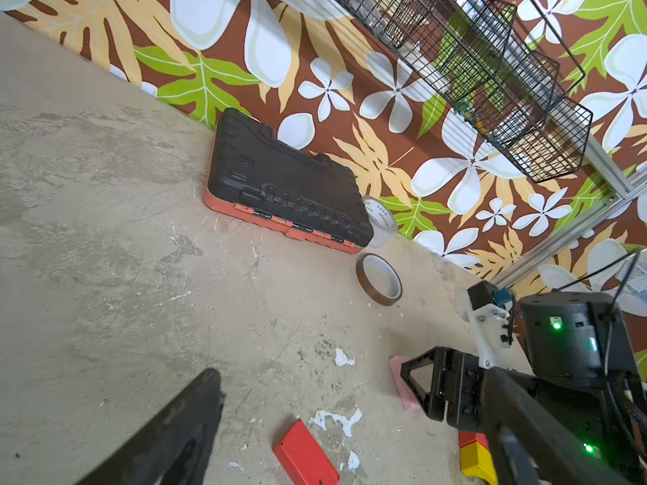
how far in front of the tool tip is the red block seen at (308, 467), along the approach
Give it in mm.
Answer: 76 millimeters.
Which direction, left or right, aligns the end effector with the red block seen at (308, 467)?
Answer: Left.
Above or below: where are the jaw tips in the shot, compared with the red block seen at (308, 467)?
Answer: Above.
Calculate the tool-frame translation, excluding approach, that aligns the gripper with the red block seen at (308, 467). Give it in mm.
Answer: Left: 36 millimeters; down: 204 millimeters.
